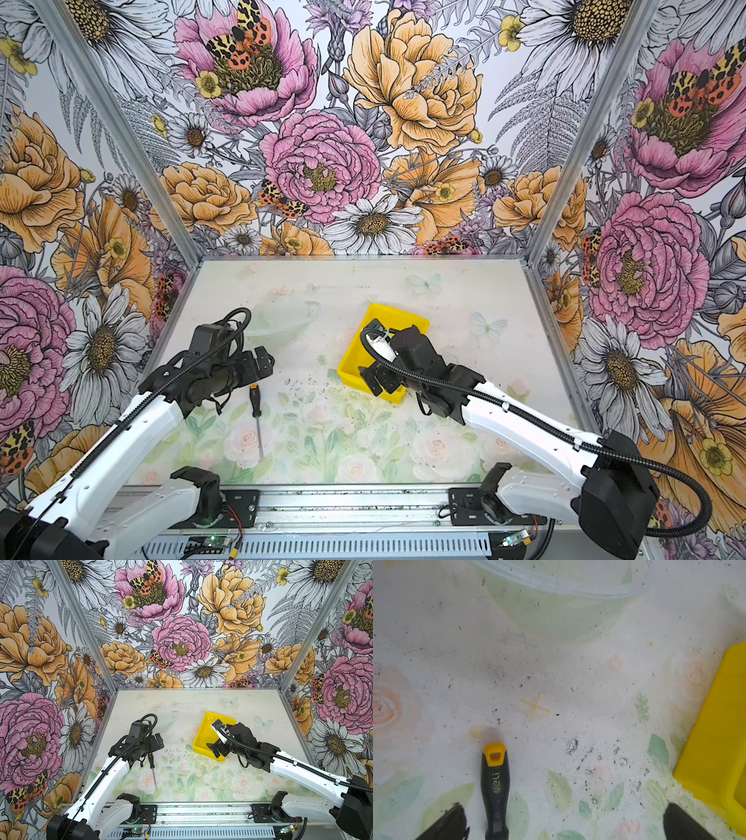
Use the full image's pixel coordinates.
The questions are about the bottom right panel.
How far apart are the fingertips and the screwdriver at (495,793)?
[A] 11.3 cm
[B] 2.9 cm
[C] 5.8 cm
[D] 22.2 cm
A
